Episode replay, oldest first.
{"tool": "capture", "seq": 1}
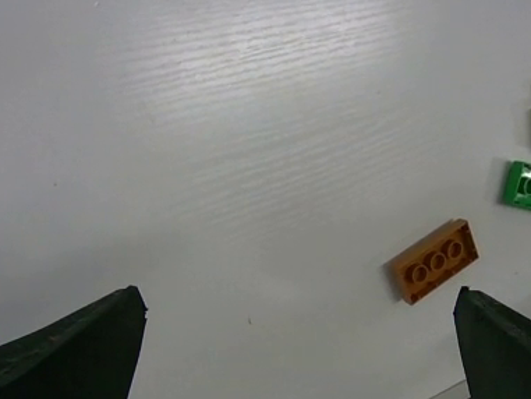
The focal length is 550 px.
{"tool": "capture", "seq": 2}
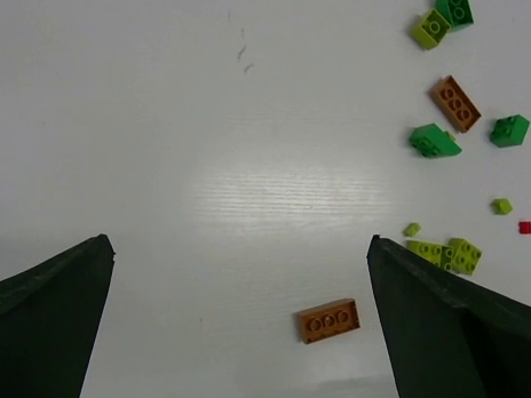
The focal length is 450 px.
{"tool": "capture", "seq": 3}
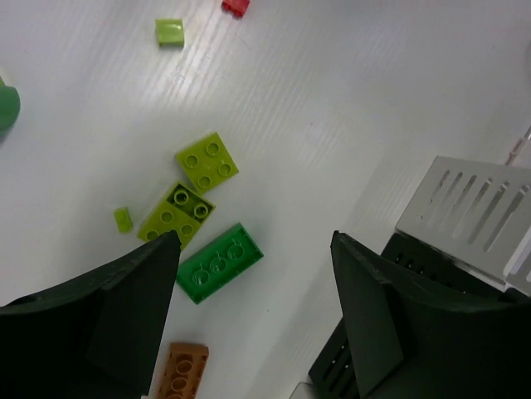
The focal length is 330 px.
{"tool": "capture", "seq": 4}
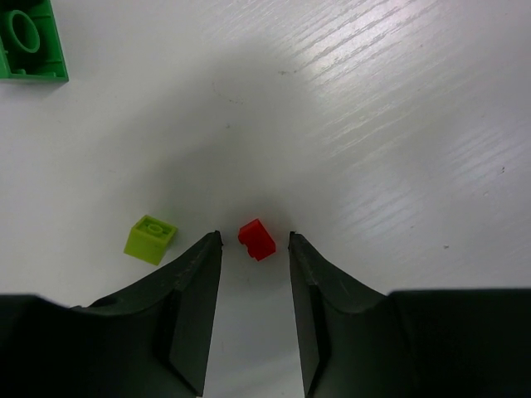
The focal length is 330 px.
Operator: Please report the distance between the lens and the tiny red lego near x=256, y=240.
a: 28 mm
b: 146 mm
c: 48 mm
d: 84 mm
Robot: b
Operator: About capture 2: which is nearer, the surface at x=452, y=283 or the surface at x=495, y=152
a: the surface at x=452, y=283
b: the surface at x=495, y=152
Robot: a
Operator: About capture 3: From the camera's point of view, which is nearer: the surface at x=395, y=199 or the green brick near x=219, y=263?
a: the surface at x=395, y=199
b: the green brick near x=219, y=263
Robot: b
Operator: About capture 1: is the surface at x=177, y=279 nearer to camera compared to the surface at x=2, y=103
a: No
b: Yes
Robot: a
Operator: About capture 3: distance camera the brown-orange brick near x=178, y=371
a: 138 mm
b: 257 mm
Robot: b
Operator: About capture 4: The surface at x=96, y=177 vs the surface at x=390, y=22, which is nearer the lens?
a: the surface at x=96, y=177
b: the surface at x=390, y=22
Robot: b
